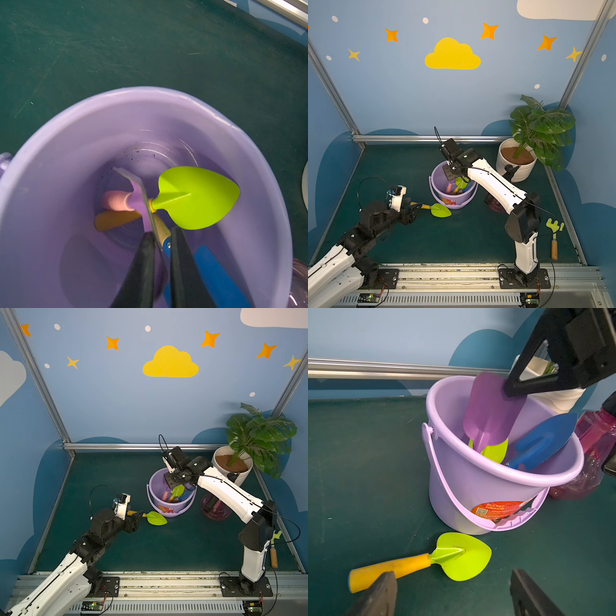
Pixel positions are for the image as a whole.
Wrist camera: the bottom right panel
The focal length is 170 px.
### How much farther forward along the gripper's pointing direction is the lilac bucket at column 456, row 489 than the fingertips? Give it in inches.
~4.4 in.

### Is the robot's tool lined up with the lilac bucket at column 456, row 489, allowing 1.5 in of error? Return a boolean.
True

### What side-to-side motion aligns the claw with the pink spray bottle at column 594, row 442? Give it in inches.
Right: 10.0 in.

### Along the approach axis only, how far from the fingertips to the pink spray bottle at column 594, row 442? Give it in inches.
~9.3 in.

